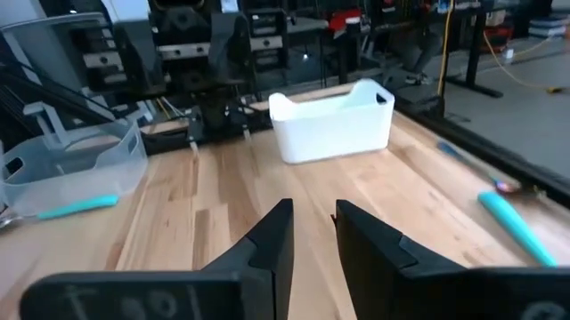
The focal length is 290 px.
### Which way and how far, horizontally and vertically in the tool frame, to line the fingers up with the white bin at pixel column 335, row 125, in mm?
57 right, 51 down

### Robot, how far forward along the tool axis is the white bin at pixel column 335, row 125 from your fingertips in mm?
335

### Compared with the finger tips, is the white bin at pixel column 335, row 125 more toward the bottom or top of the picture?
top

